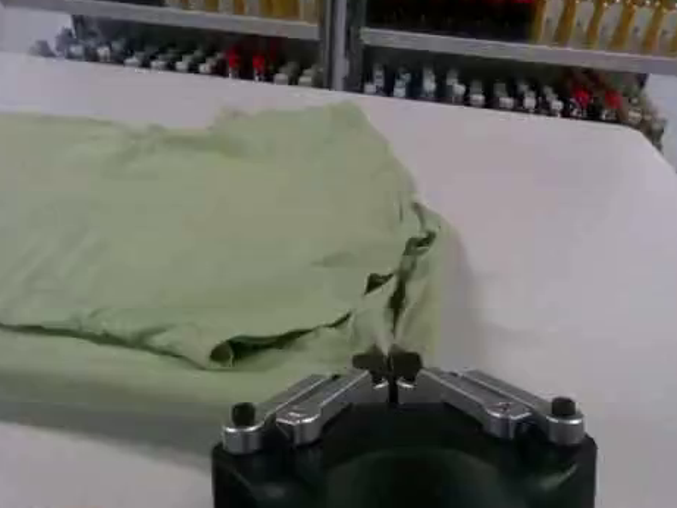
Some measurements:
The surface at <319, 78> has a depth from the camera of 1.3 meters.
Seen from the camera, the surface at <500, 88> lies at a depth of 1.2 meters.
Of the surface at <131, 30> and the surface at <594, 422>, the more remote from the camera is the surface at <131, 30>.
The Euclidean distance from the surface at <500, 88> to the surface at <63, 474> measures 1.2 meters.
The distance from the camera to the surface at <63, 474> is 0.3 meters.
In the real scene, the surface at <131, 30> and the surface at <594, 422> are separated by 1.4 meters, point to point.
